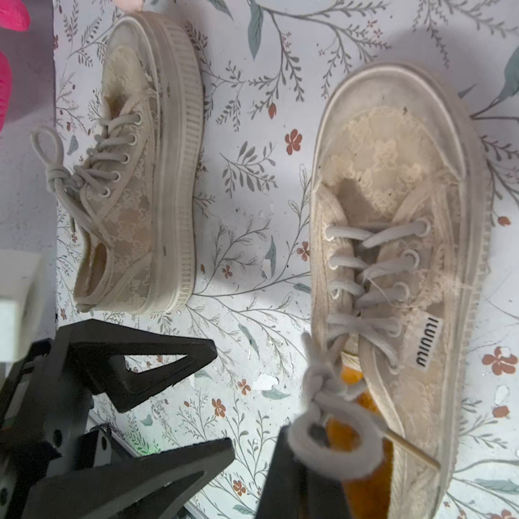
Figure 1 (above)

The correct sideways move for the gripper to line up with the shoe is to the right.
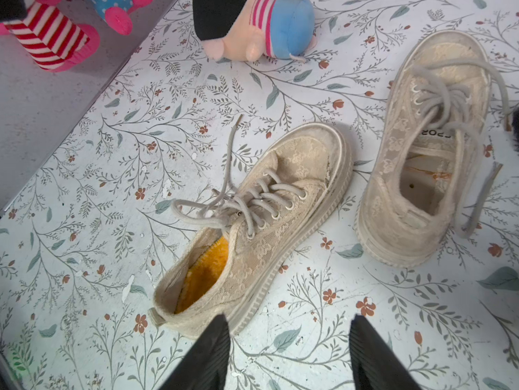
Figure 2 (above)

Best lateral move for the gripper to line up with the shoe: right.
